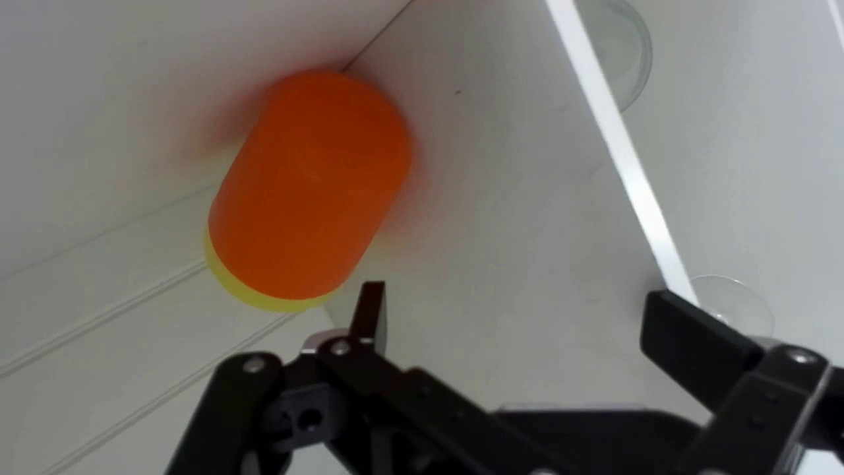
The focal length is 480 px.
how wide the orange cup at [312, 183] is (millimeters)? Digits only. 61
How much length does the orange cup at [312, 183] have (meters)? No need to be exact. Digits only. 0.10
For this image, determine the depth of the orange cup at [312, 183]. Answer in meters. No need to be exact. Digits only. 0.17
